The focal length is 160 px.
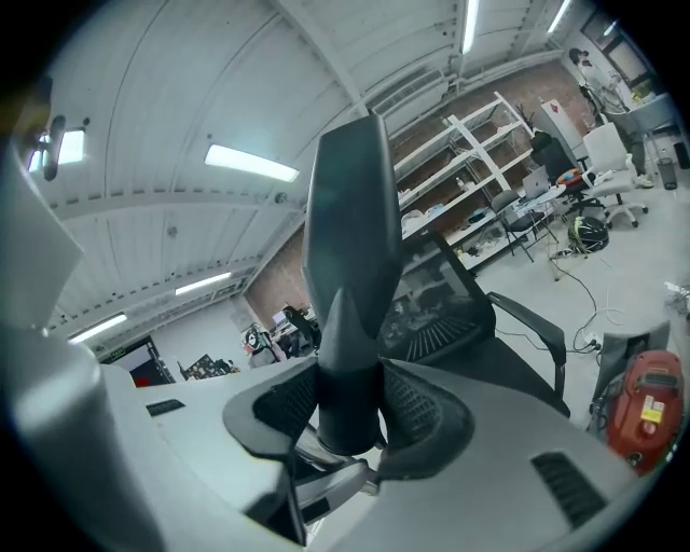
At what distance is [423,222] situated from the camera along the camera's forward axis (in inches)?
83.63

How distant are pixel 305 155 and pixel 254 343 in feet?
9.670

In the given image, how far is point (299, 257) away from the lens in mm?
3789

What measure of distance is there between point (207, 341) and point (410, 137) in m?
6.754

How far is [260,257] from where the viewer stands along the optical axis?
4.279 m

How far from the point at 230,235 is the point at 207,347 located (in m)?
3.264

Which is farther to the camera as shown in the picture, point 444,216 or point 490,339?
point 444,216

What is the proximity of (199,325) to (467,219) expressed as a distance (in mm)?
6712

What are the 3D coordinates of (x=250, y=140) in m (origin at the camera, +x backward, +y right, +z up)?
(-1.412, -1.176, 1.653)

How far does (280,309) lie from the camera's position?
14.644 feet

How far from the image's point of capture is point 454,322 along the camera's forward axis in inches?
22.73

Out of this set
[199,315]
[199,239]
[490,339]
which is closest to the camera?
[490,339]

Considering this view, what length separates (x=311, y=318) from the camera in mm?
3397

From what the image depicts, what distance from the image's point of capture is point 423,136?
2.201 m

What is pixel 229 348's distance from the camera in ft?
12.837

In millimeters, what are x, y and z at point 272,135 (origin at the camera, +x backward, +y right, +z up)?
(-1528, -966, 1802)

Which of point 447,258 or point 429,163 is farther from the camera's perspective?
point 429,163

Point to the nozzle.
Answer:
[348,249]
